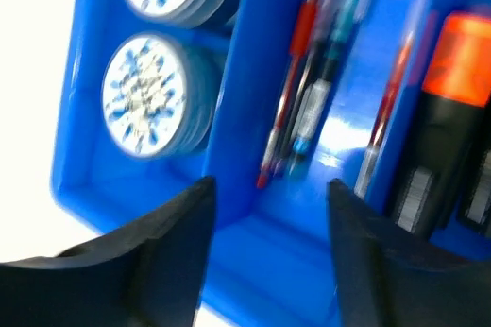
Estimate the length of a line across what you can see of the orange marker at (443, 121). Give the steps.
True span ≈ 2.6 cm
Edge pixels: (415, 112), (475, 132)
Span in pixels = √((475 - 415)² + (132 - 112)²) = 63 px
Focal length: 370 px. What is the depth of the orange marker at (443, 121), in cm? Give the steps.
Distance from the camera = focal length × true span / span in pixels = 370 × 2.6 / 63 = 15.3 cm
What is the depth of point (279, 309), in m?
0.160
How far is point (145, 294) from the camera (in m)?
0.075
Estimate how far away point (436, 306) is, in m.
0.048
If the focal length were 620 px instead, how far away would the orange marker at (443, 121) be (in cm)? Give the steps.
Distance from the camera = focal length × true span / span in pixels = 620 × 2.6 / 63 = 25.6 cm
